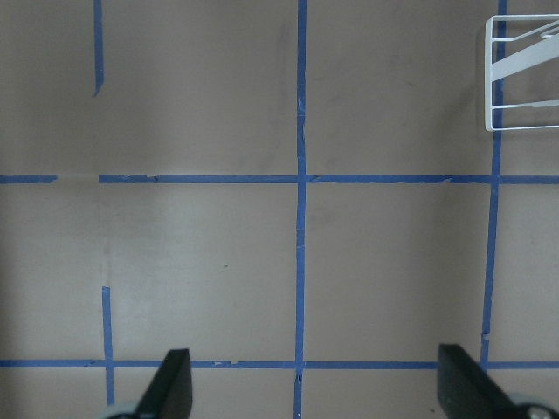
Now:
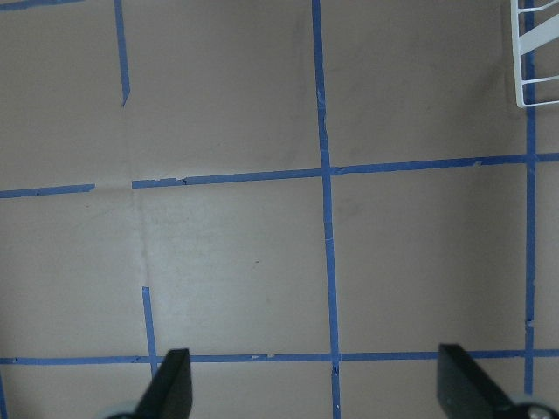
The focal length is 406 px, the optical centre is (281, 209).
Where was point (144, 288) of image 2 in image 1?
[104, 288]
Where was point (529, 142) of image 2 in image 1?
[494, 164]
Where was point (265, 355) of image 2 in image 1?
[229, 362]
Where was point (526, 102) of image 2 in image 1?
[494, 126]
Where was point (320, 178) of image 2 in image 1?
[295, 185]
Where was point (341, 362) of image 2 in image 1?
[304, 370]
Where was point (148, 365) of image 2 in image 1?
[103, 369]
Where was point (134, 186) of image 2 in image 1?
[100, 180]
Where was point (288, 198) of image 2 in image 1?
[262, 203]
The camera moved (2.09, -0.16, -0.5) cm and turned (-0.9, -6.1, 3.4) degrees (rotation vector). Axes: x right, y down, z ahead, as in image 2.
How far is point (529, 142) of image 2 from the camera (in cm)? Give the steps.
Match in image 1: (494, 164)
Lens distortion: small
Corrected for the turn = (494, 164) rotated by (0.9, 6.1, -3.4) degrees = (550, 140)
Shift in x = 550 - 529 = 21 px
Pixels from centre = 550 - 281 = 269 px
Depth = (focal length × move right - pixels from centre × move ahead) / shift = (406 × 2.09 - 269 × (-0.5)) / 21 = (848.54 - (-134.5)) / 21 = 983.04 / 21 = 46.8 cm
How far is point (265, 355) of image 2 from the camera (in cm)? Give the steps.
Match in image 1: (229, 362)
Lens distortion: small
Corrected for the turn = (229, 362) rotated by (0.9, 6.1, -3.4) degrees = (281, 355)
Shift in x = 281 - 265 = 16 px
Pixels from centre = 281 - 281 = 0 px
Depth = (focal length × move right - pixels from centre × move ahead) / shift = (406 × 2.09 - 0 × (-0.5)) / 16 = (848.54 - 0) / 16 = 848.54 / 16 = 53.0 cm
